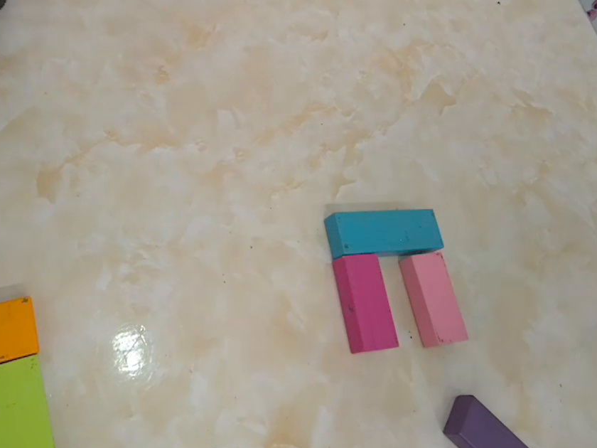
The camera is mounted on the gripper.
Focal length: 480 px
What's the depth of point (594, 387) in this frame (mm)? Around 437 mm.
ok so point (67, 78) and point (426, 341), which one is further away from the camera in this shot I'd go with point (426, 341).
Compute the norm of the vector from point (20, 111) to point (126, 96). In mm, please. I get 70 mm.
